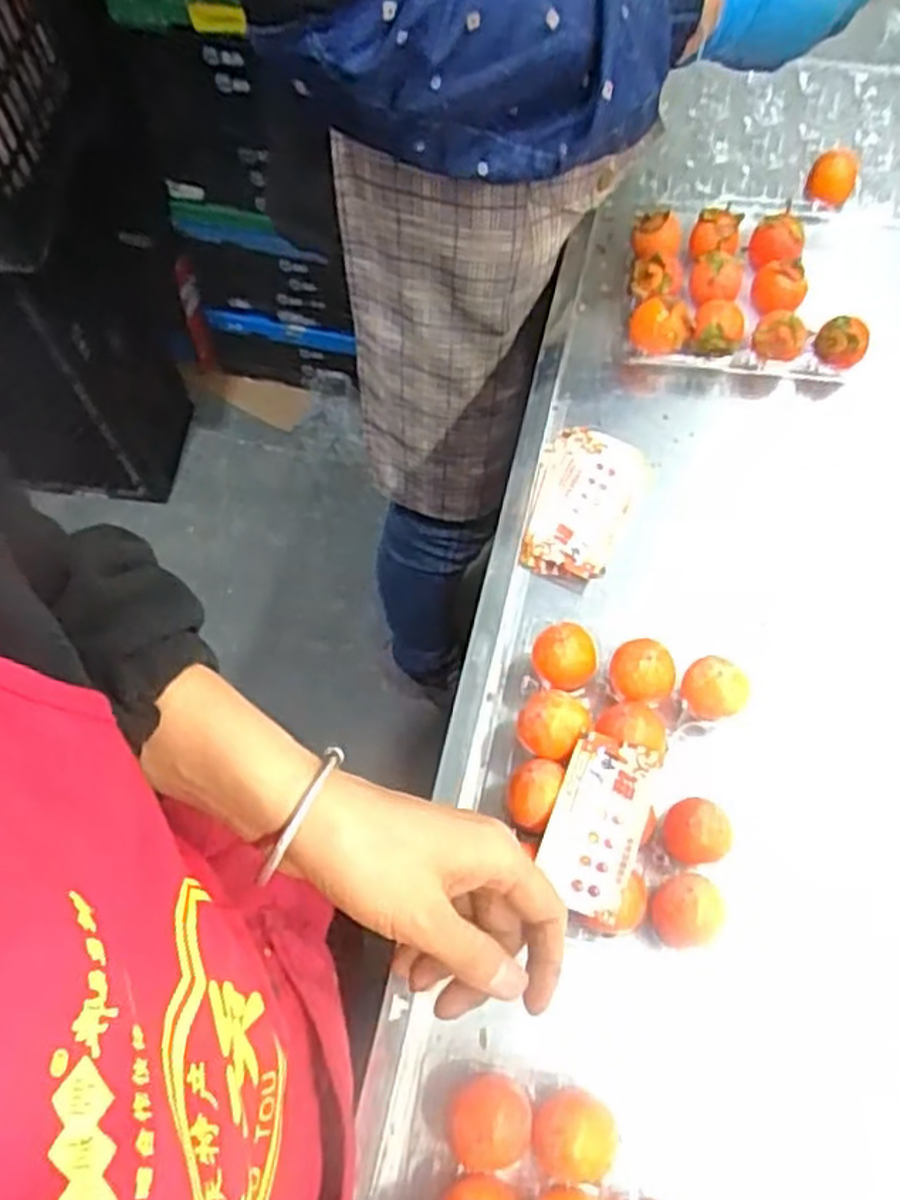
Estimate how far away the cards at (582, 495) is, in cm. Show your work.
Opposite edges: (602, 433), (555, 579)
Actual span: about 11.0 cm
Apparent span = sqrt((602 - 555)^2 + (579 - 433)^2) = 153 px
Focal length: about 860 px
Distance from the camera = focal length * actual span / apparent span = 860 * 11.0 / 153 = 61.8 cm
